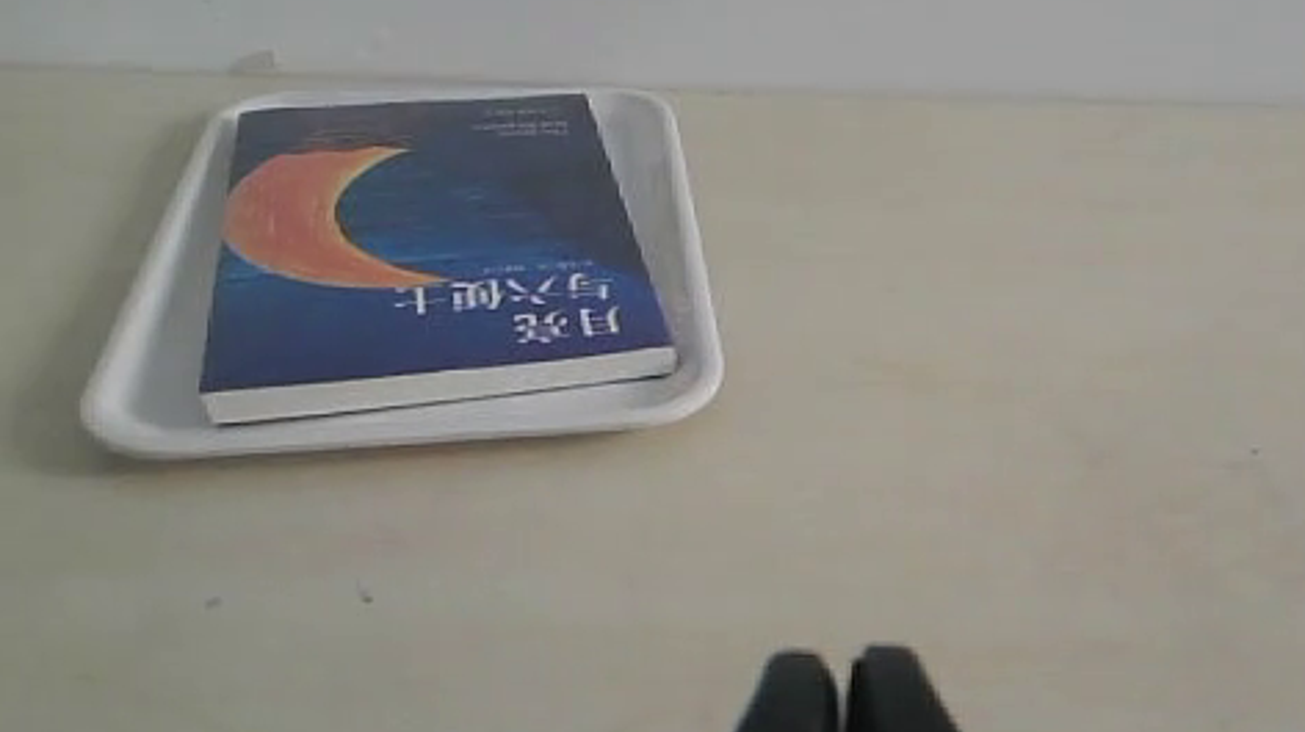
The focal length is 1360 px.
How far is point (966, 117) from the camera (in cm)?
67.5
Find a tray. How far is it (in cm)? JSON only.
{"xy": [673, 249], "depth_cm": 53.6}
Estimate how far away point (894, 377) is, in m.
0.48
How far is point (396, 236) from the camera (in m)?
0.51
